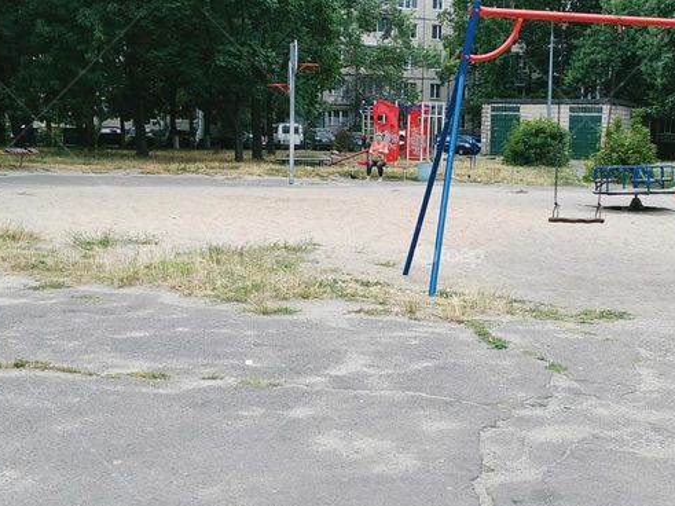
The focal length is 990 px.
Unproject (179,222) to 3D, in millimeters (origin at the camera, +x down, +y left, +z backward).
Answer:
(-503, 2519, -16088)

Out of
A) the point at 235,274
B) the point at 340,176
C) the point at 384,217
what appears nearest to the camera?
the point at 235,274

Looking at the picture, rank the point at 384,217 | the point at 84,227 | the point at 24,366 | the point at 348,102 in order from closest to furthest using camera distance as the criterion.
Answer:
the point at 24,366
the point at 84,227
the point at 384,217
the point at 348,102

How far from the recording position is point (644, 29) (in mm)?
46974

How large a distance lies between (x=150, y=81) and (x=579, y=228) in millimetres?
24440

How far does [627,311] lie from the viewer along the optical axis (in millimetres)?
9430

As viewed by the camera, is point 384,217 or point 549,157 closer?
point 384,217

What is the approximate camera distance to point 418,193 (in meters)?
24.5

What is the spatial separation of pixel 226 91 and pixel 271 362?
29.8 metres

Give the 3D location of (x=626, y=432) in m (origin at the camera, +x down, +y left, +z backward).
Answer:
(1.02, -1.63, -5.50)

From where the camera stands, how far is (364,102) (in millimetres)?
66748

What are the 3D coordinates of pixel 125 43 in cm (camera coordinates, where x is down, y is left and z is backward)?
(-725, 727, -3453)

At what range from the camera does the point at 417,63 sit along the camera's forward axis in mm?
67211

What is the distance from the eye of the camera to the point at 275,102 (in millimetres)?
40192

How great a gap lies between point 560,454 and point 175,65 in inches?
1208

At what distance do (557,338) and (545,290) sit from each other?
8.62ft

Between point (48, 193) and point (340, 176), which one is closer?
point (48, 193)

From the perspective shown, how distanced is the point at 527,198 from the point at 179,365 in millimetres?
17738

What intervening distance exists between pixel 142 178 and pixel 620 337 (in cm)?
2118

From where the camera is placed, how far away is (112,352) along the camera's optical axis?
7279mm

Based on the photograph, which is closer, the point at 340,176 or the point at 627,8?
the point at 340,176

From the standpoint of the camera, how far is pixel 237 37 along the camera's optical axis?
3388cm

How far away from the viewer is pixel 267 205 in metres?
19.7
